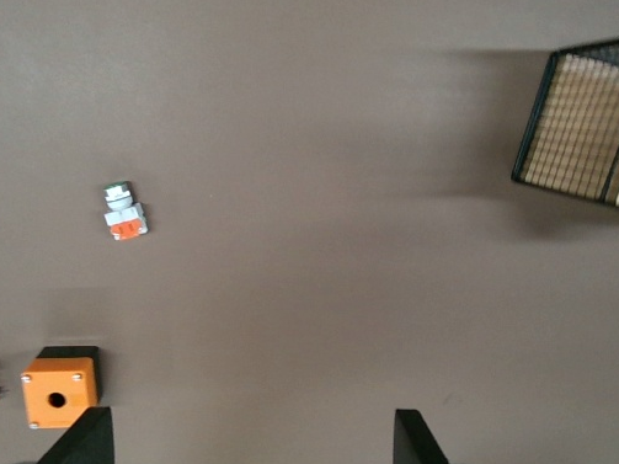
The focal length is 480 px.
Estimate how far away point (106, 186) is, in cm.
55.5
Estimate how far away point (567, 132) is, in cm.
53.8
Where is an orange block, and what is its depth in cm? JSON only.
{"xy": [59, 385], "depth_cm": 55.8}
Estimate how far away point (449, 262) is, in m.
0.630
